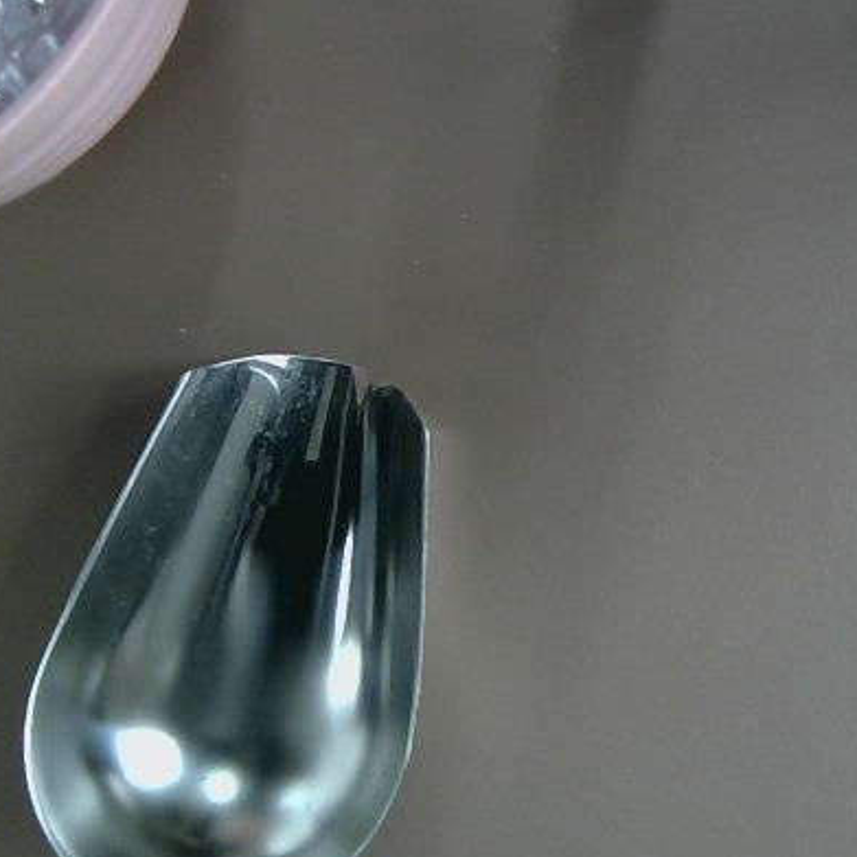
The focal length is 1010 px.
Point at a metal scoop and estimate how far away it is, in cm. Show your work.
Position in the image: (226, 691)
Edges: (78, 578), (413, 726)
Apparent size = sqrt((413 - 78)^2 + (726 - 578)^2) = 366 px
True size: about 9.5 cm
Depth = focal length * true size / apparent size = 1010 * 9.5 / 366 = 26.2 cm
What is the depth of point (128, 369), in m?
0.299
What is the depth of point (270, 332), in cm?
29.9
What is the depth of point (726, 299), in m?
0.300
